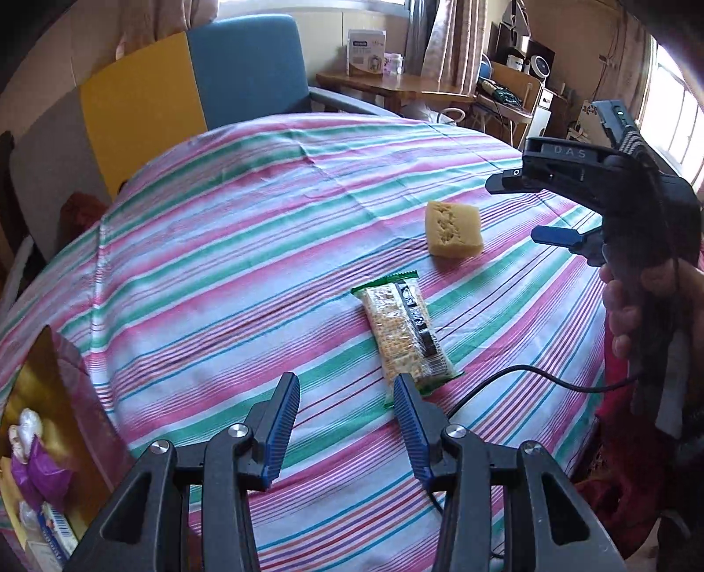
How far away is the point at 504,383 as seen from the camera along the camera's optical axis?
0.621 feet

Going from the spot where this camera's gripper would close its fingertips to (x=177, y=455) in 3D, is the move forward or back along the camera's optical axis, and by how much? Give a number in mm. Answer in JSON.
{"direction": "back", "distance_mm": 67}

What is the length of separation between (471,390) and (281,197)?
304 millimetres

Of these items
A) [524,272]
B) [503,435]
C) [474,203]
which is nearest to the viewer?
[503,435]

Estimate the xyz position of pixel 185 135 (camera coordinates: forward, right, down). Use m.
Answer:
(0.604, -0.500, -0.533)

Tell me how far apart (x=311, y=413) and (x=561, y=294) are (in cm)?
29.9

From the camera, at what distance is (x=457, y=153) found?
0.430 metres

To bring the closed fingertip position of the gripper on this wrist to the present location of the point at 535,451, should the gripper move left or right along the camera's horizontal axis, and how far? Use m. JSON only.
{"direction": "right", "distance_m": 0.059}

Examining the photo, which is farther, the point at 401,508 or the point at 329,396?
the point at 329,396

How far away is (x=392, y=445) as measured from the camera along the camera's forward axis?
16.5 cm

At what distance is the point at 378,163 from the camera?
38.0cm

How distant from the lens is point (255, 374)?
194 millimetres

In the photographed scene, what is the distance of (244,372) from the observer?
0.194 meters

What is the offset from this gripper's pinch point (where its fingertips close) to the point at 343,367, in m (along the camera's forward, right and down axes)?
(0.070, -0.002, 0.011)

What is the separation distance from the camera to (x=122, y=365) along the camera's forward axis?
18.5cm

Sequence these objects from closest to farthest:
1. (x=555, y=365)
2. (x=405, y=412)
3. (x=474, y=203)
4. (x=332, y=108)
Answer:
(x=405, y=412) → (x=555, y=365) → (x=474, y=203) → (x=332, y=108)

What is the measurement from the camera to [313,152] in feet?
1.243

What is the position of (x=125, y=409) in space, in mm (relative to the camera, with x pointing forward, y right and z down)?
(163, -191, 89)

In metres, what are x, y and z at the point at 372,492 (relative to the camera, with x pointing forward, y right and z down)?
(0.146, 0.018, 0.121)

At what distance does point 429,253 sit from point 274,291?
0.162 metres

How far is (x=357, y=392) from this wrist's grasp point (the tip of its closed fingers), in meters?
0.065

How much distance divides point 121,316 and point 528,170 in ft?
1.251

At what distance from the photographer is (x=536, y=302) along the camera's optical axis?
9.29 inches

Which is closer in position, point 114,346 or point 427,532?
point 427,532

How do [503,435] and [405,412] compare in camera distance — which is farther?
[503,435]

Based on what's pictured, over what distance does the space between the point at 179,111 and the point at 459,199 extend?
2.699ft

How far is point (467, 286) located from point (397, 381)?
0.576ft
